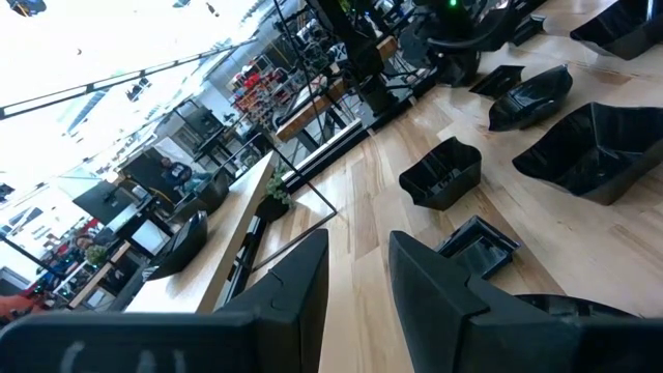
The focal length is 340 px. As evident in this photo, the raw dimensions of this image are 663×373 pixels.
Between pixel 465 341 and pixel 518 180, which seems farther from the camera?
pixel 518 180

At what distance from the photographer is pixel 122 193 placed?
3292 mm

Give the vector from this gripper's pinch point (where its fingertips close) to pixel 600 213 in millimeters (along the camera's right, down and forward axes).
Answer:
(196, 0, 147)

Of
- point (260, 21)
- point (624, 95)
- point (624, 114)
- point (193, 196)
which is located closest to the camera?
point (624, 114)

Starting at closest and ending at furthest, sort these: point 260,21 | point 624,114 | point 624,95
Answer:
1. point 624,114
2. point 624,95
3. point 260,21

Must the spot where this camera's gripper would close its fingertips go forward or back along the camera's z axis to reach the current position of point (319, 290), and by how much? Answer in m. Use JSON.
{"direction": "back", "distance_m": 0.031}

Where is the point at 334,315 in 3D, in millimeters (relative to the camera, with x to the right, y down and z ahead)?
(0, 143, 381)

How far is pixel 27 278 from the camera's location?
116.42 inches

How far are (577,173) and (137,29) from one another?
15.774ft

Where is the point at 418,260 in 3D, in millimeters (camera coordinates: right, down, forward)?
(21, 18, 83)

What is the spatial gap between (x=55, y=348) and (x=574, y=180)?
0.36 metres

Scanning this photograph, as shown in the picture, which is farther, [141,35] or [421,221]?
[141,35]

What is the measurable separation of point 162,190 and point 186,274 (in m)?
3.31

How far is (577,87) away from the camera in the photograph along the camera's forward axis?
1.269 feet

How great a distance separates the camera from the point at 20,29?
3283 mm

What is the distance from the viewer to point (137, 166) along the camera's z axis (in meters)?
3.19

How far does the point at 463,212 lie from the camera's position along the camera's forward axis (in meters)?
0.36

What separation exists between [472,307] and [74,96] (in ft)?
16.23

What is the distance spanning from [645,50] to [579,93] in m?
0.07

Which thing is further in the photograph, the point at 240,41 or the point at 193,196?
the point at 240,41

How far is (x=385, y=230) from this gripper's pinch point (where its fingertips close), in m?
0.33

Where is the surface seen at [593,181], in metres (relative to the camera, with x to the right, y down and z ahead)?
(0.223, -0.007, 0.285)

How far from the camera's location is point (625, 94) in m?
0.33

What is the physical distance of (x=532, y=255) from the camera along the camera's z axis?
0.27 meters

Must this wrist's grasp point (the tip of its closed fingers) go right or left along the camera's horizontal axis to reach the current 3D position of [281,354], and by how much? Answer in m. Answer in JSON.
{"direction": "left", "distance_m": 0.017}

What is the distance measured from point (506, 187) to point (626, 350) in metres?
0.34

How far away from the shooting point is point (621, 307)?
0.672 ft
